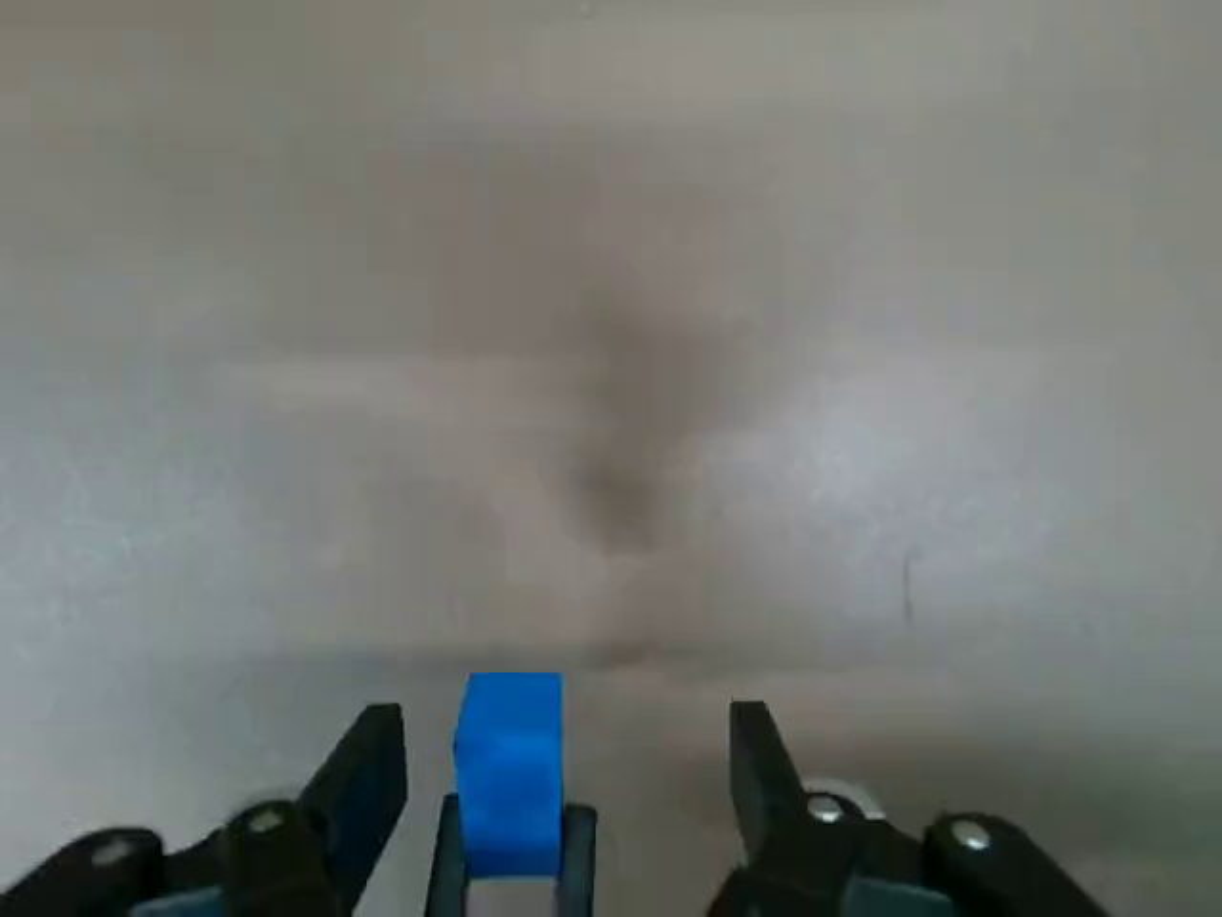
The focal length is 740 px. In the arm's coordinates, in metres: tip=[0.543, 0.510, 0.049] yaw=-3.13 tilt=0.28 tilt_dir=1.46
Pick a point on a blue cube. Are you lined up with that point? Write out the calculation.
Blue cube: at (510, 763)
Where the gripper would land: (573, 720)
Offset right in the image ≈ -0.010 m
Offset up in the image ≈ 0.007 m (measured in the arm's xy plane; from this camera angle, the point appears below the landing spot)
Image right, in the arm's axes = (cos(yaw), sin(yaw)) = (cos(-3.13), sin(-3.13)) = (-1.000, -0.012)
Image up, in the arm's axes = (-sin(yaw), cos(yaw)) = (0.012, -1.000)
Move = offset right * image right + offset up * image up = -0.010 * (-1.000, -0.012) + 0.007 * (0.012, -1.000) = (0.010, -0.007) m
Goal = tip + move = (0.543, 0.510) + (0.010, -0.007) = (0.553, 0.503) m
Distance to move = sqrt(0.010^2 + (-0.007)^2) = 0.012 m
Lined up (within 0.02 m)? 0.012 < 0.02, so yes
